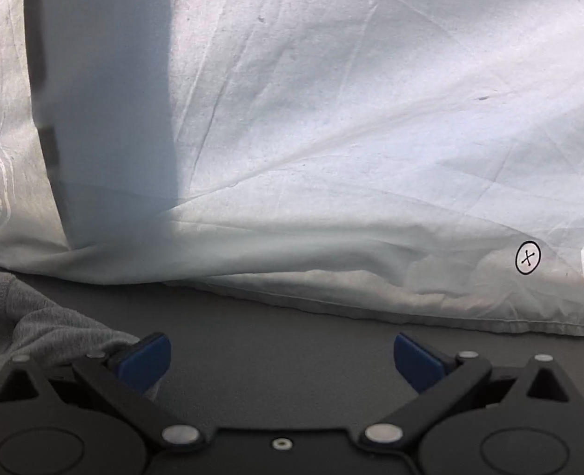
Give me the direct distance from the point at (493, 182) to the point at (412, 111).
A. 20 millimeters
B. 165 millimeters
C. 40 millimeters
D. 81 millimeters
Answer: D
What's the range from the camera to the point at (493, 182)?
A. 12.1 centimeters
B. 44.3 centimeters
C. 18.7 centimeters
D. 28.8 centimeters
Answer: C
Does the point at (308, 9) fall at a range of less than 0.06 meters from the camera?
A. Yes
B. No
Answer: B
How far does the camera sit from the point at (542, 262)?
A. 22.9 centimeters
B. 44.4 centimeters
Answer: A
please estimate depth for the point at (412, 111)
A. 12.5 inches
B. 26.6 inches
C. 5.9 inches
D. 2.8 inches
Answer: C
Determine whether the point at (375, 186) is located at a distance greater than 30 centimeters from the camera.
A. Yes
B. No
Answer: B
